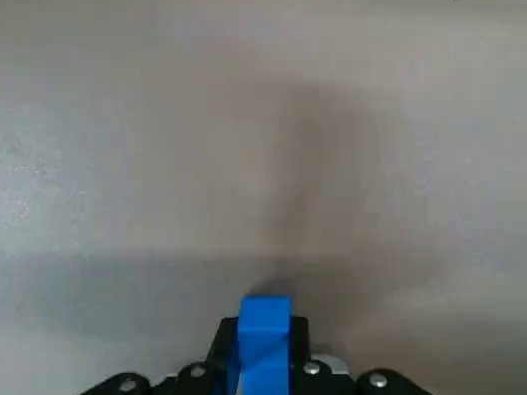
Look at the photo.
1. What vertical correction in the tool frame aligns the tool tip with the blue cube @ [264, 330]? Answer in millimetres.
10 mm up
